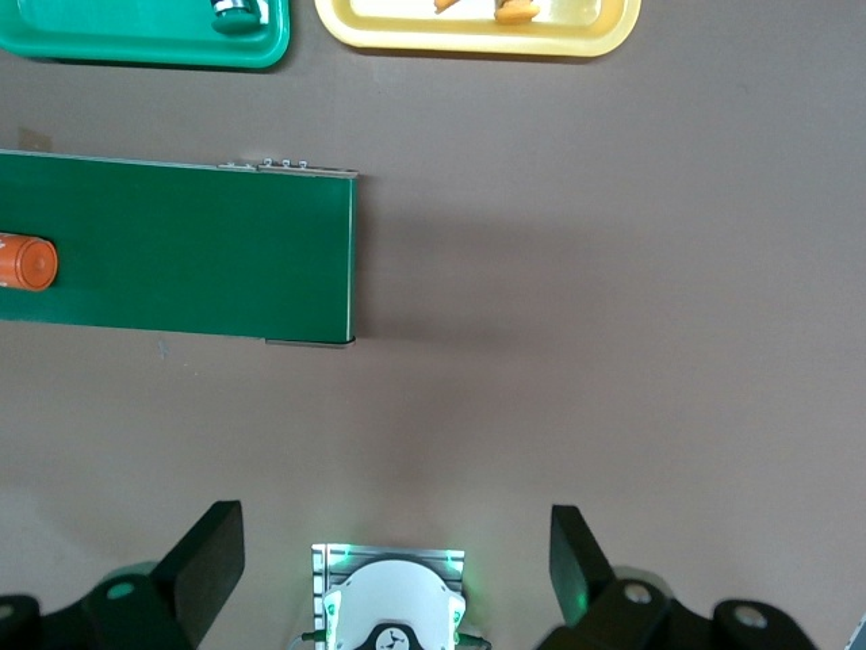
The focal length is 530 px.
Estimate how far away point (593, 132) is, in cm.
48.0
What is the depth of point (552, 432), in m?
0.602
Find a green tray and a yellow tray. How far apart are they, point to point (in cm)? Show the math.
Green tray: pixel (236, 251), depth ~ 45.3 cm
Yellow tray: pixel (570, 27), depth ~ 44.5 cm
Offset in the image plane ~ 34.6 cm
Depth offset = 45.3 - 44.5 = 0.8 cm
Total distance = sqrt(offset in the image plane**2 + depth offset**2) = sqrt(34.6**2 + 0.8**2) = 34.6 cm
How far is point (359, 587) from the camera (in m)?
0.656
